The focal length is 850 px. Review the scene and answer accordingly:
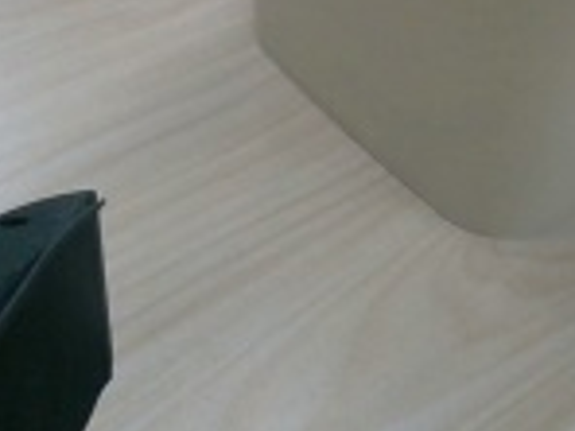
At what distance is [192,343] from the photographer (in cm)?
22.6

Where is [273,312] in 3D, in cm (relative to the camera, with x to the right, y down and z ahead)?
(-0.3, 2.6, 23.3)

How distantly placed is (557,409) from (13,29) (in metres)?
0.225

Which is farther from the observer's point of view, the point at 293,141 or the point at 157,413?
the point at 293,141

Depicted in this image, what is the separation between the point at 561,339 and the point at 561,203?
40 millimetres

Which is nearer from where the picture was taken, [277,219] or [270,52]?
[277,219]

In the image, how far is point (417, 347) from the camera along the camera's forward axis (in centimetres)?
22.6

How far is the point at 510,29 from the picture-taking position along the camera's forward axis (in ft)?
0.643

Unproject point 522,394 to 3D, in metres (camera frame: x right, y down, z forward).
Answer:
(0.062, 0.047, 0.217)

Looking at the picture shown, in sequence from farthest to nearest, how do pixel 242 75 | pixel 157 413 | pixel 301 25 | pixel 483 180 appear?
1. pixel 242 75
2. pixel 301 25
3. pixel 483 180
4. pixel 157 413

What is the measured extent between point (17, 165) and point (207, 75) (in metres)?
0.071

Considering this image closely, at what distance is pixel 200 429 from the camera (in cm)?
21.0

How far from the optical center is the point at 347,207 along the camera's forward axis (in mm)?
257

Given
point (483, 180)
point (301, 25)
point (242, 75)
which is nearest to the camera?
point (483, 180)

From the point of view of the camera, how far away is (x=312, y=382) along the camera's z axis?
0.718 ft

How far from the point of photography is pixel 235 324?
230 millimetres

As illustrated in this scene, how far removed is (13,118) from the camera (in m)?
0.279

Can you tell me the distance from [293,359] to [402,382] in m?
0.029

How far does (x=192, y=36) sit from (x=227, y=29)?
0.53 inches

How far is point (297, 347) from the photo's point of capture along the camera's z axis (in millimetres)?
225

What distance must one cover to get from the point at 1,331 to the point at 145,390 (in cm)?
14.7

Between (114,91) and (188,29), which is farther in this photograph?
(188,29)

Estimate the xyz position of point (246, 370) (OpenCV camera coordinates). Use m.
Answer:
(-0.010, 0.040, 0.221)
